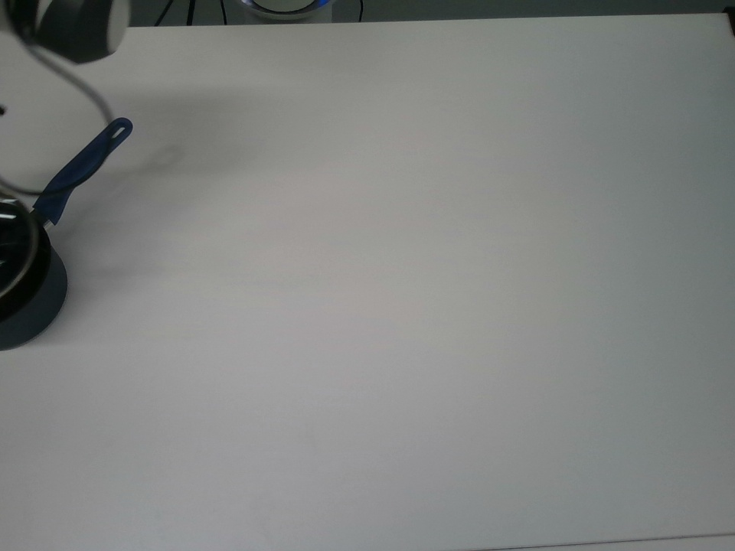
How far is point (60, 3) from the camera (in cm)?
59.7
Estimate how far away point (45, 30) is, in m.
0.612
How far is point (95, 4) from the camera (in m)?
0.603
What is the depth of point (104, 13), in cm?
61.1
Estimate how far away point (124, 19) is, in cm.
63.6
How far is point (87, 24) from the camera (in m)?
0.608
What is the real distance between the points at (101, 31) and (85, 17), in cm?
2.0
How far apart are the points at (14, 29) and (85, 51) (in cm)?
6.4
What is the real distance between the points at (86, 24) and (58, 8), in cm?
2.6
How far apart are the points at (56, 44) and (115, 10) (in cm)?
6.2
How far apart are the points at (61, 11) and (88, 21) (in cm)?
2.3
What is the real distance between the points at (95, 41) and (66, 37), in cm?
2.4
